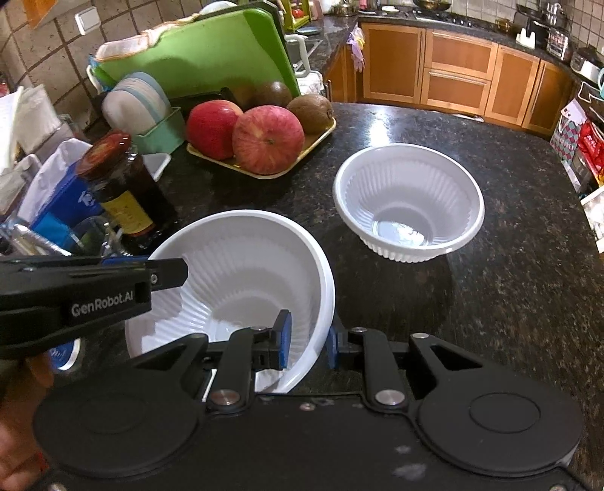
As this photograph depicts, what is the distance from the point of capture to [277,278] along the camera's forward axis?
18.3 cm

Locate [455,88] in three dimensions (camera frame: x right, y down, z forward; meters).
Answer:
(1.186, -1.326, 1.822)

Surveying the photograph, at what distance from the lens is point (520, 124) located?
183.0 cm

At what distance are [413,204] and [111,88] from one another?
652 millimetres

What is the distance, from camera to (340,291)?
239 millimetres

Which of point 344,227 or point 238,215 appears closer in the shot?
point 238,215

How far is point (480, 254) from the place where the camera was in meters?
0.240

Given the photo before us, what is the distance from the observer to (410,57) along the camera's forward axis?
5.675 feet

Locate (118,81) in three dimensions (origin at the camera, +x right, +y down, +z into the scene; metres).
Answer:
(-0.405, -0.354, 0.408)

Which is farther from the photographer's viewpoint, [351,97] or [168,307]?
[351,97]

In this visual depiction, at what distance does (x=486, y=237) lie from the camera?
25.0cm

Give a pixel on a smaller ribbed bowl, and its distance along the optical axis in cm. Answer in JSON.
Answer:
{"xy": [410, 204], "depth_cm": 27.5}

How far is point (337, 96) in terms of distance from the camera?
1.378m

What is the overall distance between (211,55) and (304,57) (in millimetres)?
187

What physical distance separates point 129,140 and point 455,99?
2480 mm

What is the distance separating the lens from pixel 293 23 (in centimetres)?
124.4

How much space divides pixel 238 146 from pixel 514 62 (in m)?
2.427

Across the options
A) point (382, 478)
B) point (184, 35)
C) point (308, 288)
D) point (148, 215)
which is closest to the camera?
point (382, 478)
